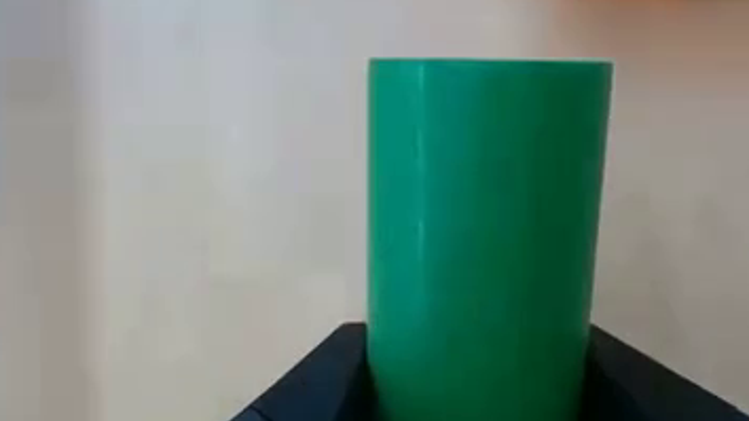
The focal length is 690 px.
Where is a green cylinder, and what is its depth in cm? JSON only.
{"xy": [485, 125], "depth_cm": 7.5}
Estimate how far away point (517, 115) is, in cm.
7.5
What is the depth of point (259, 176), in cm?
22.9
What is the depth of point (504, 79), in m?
0.074
